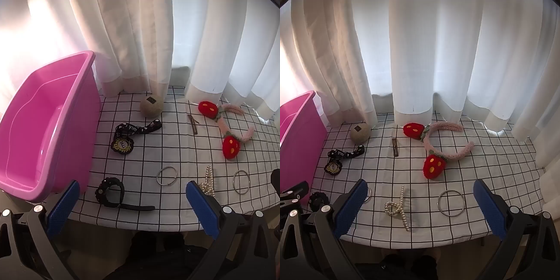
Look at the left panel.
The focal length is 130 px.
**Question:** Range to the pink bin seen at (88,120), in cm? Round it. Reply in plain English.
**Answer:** The camera sees the pink bin seen at (88,120) at a depth of 30 cm.

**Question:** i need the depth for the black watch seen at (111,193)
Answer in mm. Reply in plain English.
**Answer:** Seen from the camera, the black watch seen at (111,193) lies at a depth of 297 mm.

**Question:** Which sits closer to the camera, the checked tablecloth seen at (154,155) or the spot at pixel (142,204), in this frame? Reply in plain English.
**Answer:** From the camera's viewpoint, the closer of the checked tablecloth seen at (154,155) and the spot at pixel (142,204) is the spot at pixel (142,204).

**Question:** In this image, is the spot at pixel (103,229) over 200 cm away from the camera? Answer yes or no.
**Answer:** no

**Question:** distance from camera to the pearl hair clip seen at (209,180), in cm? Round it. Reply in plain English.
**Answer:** The pearl hair clip seen at (209,180) is at a depth of 30 cm.

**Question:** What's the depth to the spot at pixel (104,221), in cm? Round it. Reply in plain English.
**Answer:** The spot at pixel (104,221) has a depth from the camera of 26 cm.

